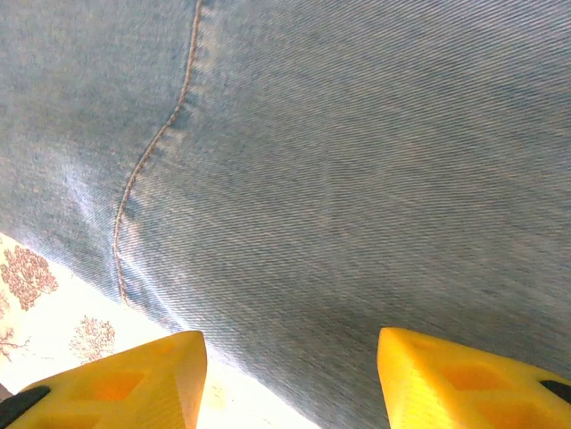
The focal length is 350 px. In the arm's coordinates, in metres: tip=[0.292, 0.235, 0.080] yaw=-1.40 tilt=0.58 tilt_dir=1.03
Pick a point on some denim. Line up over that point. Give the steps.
Denim: at (294, 178)
Spot straight below the gripper: (320, 320)
Offset right in the picture ≈ -0.015 m
Offset up in the picture ≈ 0.046 m
Picture right, in the arm's axes = (cos(yaw), sin(yaw)) = (cos(-1.40), sin(-1.40)) = (0.170, -0.985)
Picture up, in the arm's axes = (-sin(yaw), cos(yaw)) = (0.985, 0.170)
Move = offset right × picture right + offset up × picture up = -0.015 × (0.170, -0.985) + 0.046 × (0.985, 0.170) = (0.043, 0.023) m
Goal = tip + move = (0.292, 0.235) + (0.043, 0.023) = (0.335, 0.258) m
Length of the move = √(0.043² + 0.023²) = 0.049 m
Lined up before the move (within 0.02 m)? 0.049 ≥ 0.02, so no
